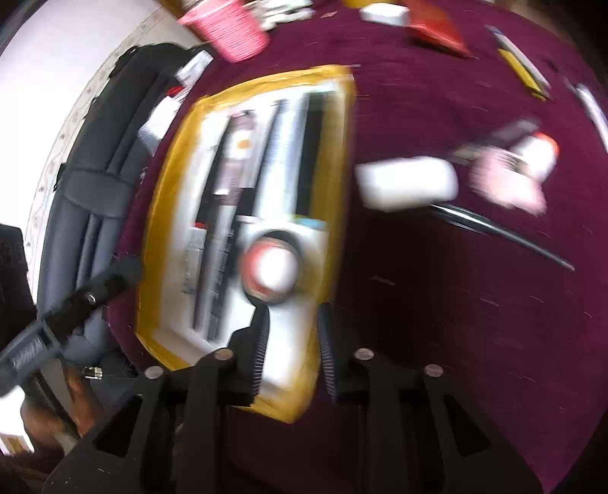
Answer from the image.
Give me the depth of the spot at (x=245, y=225).
0.196 m
Give me the depth of the spot at (x=394, y=126).
0.172 m
Give me the depth of the spot at (x=412, y=305).
0.143 m
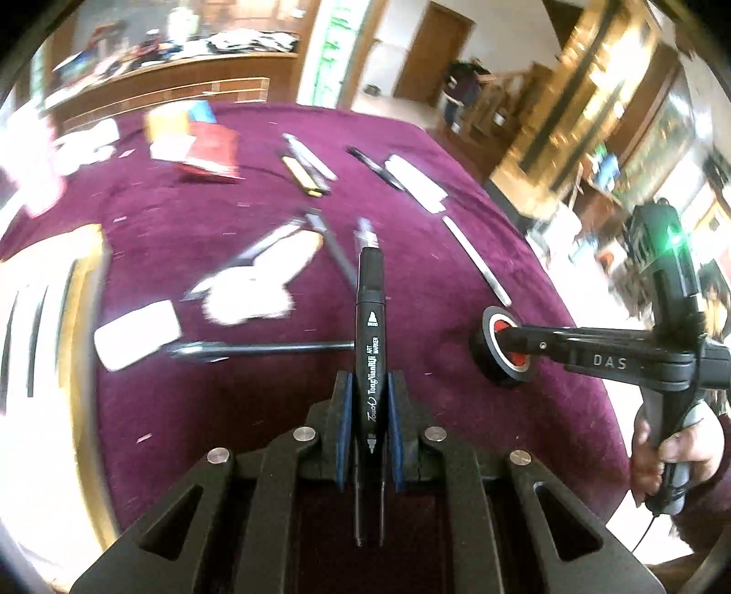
Give me the depth of the spot at (x=486, y=156).
2.370 m
Give me the depth of the spot at (x=239, y=267).
0.204 m
Give me the depth of the spot at (x=137, y=271).
0.194 m
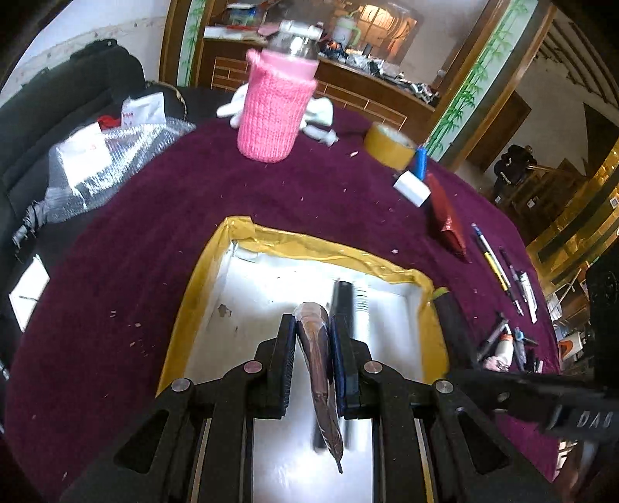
Give me the depth of the spot at (x=438, y=390).
0.062 m
Give me the depth of the spot at (x=432, y=353).
0.167 m
Give me the depth of the spot at (x=473, y=324).
0.250 m
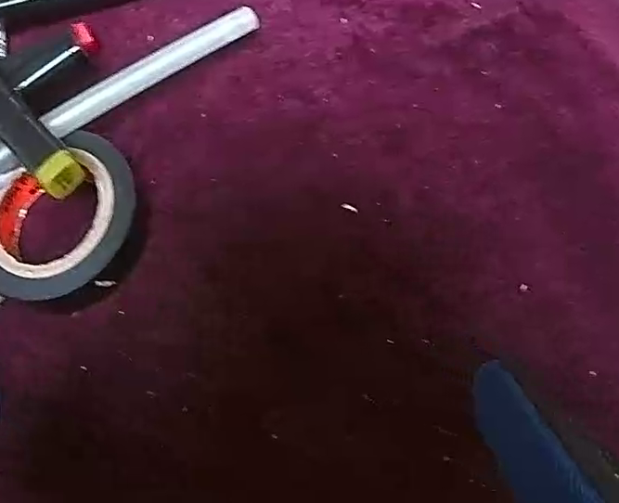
Give me the depth of the spot at (x=445, y=409).
0.153 m
Give me the depth of the spot at (x=548, y=291).
0.162 m
Give me the depth of the spot at (x=133, y=138).
0.193 m
